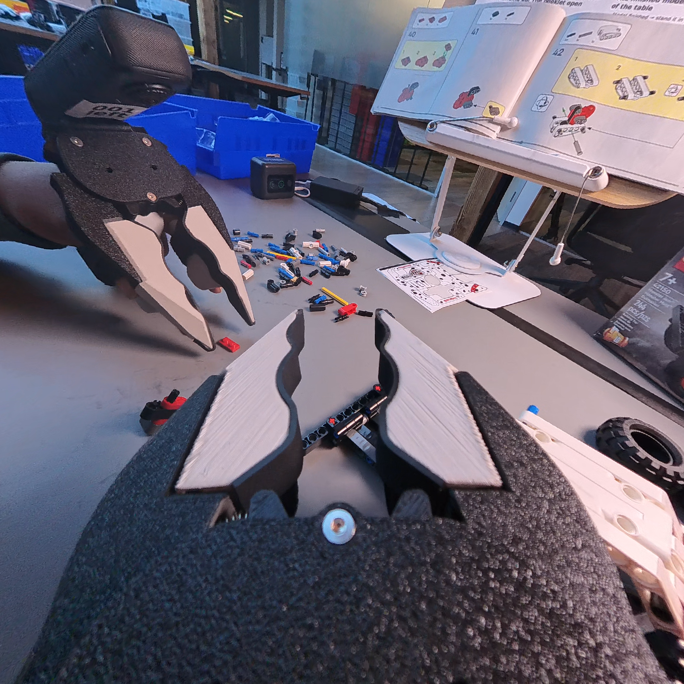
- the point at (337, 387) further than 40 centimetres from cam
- No
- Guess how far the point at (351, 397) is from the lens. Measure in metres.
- 0.229 metres
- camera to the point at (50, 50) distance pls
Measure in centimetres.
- 14.7 centimetres
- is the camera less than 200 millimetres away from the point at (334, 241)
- No
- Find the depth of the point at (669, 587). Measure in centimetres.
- 9.0 centimetres
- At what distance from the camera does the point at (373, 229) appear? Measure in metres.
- 0.523 metres
